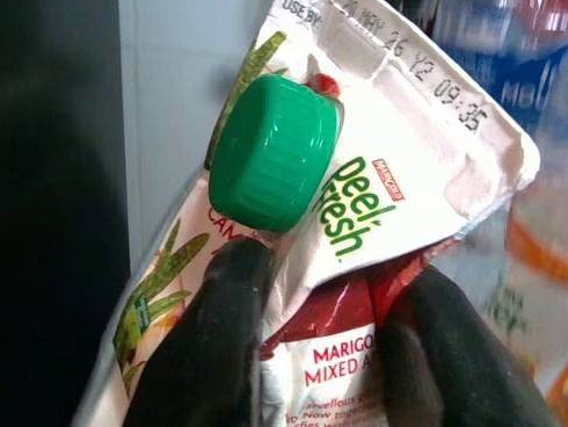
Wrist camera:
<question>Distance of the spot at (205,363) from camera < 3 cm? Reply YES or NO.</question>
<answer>NO</answer>
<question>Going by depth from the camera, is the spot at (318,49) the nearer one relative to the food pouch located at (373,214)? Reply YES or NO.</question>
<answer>NO</answer>
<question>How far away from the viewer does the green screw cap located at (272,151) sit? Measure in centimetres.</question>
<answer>It's about 8.6 cm away.</answer>
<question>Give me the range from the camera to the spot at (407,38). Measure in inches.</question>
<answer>The depth is 3.7 in.</answer>
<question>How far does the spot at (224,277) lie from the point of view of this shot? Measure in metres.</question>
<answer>Depth: 0.077 m.</answer>
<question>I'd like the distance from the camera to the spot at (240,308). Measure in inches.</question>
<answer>About 2.7 in from the camera.</answer>
